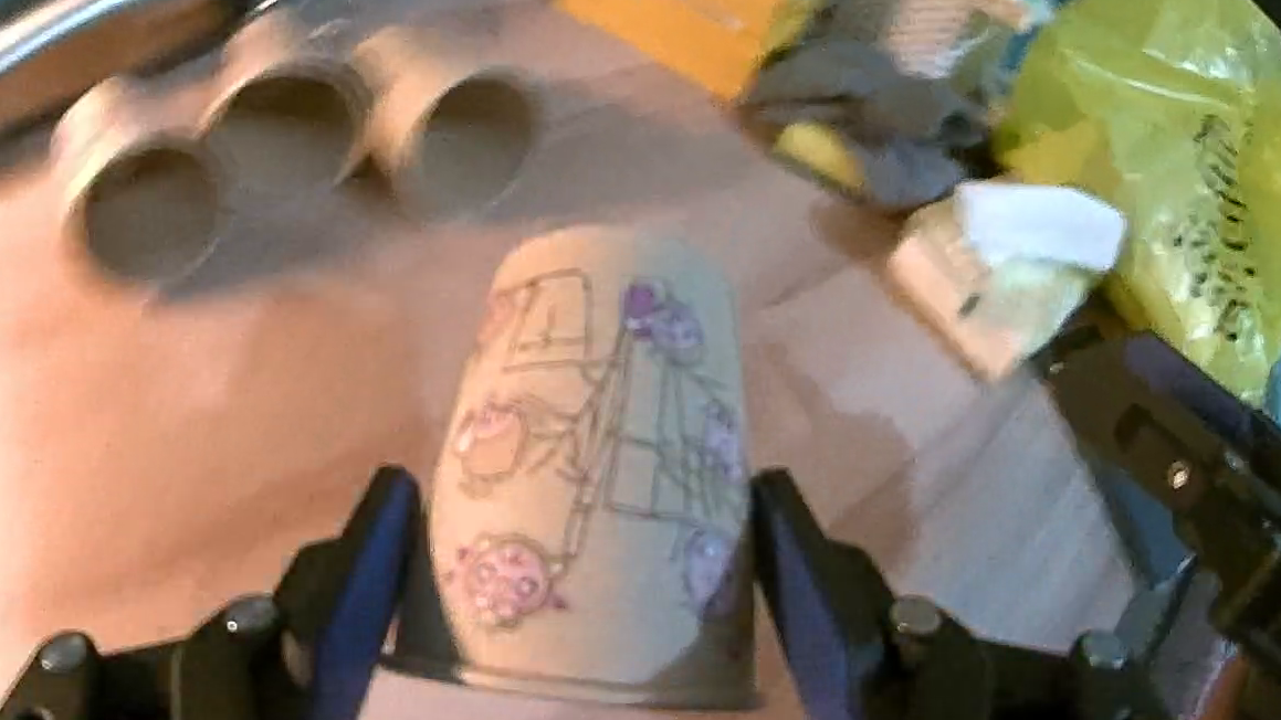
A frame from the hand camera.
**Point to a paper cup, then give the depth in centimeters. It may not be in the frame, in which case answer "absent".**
599,464, 9.6cm

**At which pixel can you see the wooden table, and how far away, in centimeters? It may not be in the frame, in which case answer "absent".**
28,485, 18.5cm

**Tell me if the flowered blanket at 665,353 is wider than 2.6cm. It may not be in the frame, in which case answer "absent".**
absent

